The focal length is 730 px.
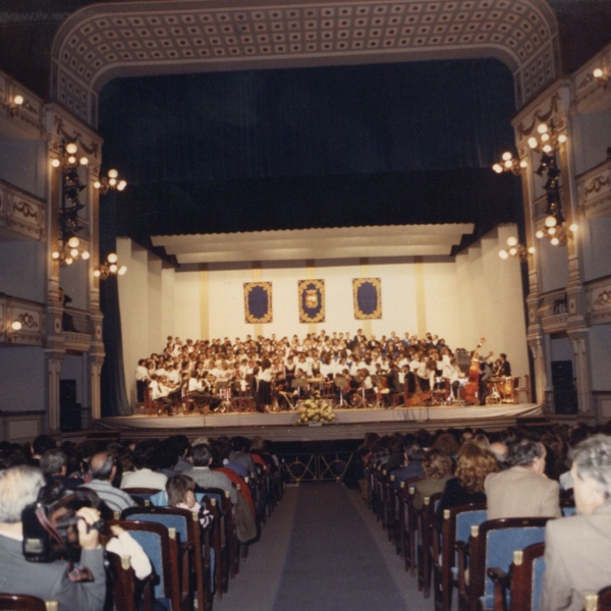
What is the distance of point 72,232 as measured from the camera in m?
13.0

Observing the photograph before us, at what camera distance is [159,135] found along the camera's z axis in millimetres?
15031

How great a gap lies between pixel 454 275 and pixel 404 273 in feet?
4.57

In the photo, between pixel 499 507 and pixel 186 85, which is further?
pixel 186 85

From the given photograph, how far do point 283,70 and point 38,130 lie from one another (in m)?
5.29

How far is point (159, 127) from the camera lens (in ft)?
49.4

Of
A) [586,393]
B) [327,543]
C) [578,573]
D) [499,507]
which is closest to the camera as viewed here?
[578,573]

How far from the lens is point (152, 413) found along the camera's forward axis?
14914 millimetres

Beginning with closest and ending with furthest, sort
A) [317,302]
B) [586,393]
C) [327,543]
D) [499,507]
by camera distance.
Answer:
[499,507] → [327,543] → [586,393] → [317,302]

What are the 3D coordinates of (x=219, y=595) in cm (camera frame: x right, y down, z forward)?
(-60, 202, 506)

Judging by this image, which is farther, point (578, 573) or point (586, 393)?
point (586, 393)

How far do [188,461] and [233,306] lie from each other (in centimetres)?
1413

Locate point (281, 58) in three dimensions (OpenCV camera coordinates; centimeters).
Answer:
(-49, -507, 1491)

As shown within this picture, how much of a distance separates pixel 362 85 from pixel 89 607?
1417cm

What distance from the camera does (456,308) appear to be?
792 inches

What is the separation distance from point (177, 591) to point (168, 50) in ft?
42.2

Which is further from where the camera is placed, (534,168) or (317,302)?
(317,302)

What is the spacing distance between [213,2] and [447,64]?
199 inches

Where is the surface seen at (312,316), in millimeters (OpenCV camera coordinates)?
(183, 295, 20031)

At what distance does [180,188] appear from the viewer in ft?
53.0

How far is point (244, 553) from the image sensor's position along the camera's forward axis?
6.41 m

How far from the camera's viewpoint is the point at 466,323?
19500 mm

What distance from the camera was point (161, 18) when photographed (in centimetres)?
1357
